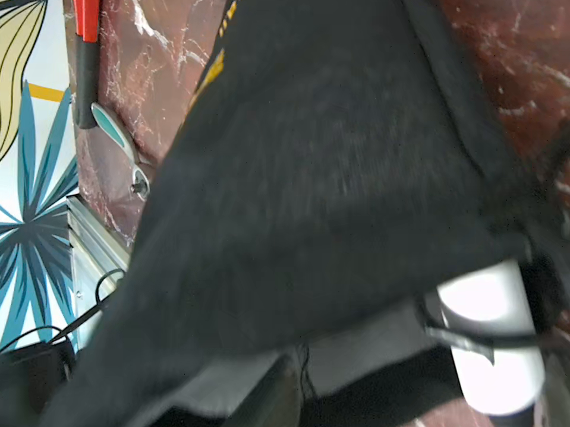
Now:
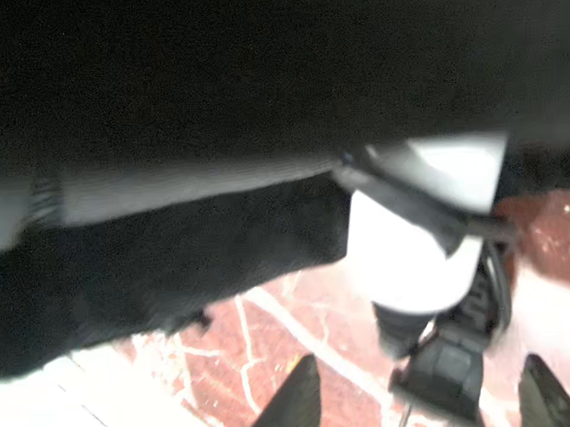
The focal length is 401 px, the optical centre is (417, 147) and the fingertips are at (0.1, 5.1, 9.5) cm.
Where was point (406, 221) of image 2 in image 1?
[476, 353]
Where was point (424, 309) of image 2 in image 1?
[515, 408]
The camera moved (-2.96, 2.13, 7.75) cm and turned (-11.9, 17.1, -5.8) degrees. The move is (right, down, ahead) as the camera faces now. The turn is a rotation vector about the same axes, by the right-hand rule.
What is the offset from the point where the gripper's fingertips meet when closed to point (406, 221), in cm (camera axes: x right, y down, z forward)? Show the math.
In image 1: (476, 353)
Lens distortion: small
With the camera's turn undone = (476, 353) rotated by (11.9, -17.1, 5.8) degrees = (340, 256)
Parallax in x = 340 - 406 = -66 px
Pixels from centre = 340 - 417 = -77 px
Depth = (focal length * move right - pixels from centre * move ahead) / parallax = (401 * (-2.96) - (-77) * 7.75) / (-66) = (-1186.96 - (-596.75)) / (-66) = -590.21 / (-66) = 8.9 cm
Right of the camera ~ -0.2 cm
Down from the camera ~ 1.5 cm
From the fingertips = (right, down, depth) - fingertips = (-0.2, 1.5, 8.9) - (0.1, 5.1, 9.5) = (-0.3, -3.6, -0.6) cm
Between the fingers? no
